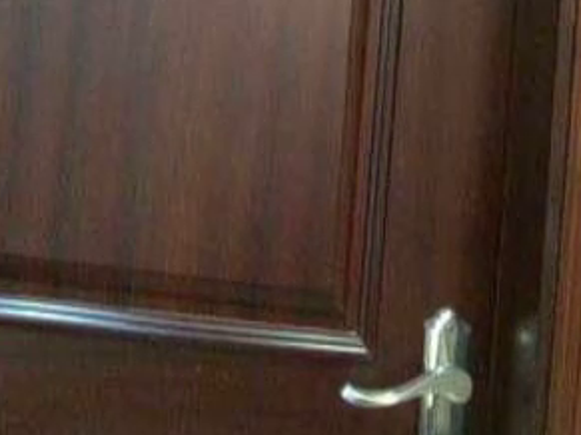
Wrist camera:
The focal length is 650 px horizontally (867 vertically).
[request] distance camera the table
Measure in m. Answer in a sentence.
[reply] No table in view, so I can't say.
[request] Locate the door handle and estimate the distance from the camera (m).
[reply] (x=428, y=406), 0.573m
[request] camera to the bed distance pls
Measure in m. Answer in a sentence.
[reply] I can't find the bed in this picture.
